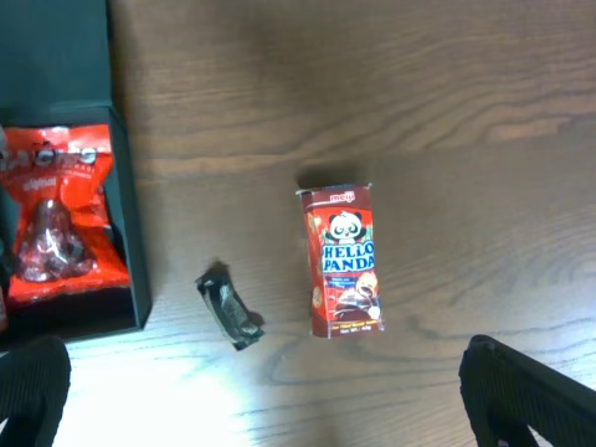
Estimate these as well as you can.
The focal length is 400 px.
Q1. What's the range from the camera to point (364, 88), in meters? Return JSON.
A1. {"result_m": 0.443}

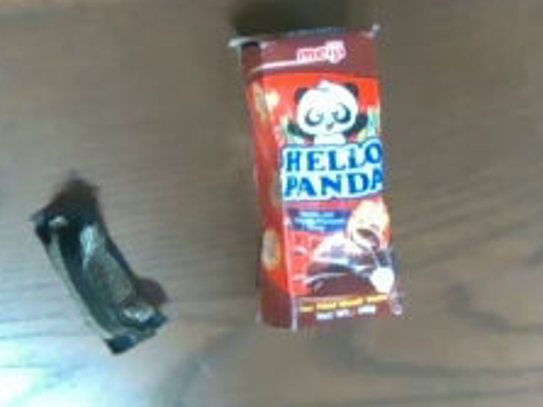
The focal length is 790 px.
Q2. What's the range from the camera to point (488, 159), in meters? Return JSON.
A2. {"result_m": 0.468}

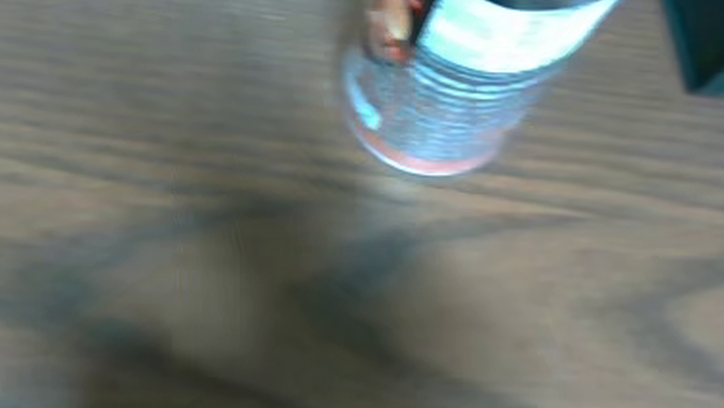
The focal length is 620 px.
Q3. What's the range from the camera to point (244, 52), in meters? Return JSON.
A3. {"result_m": 0.236}

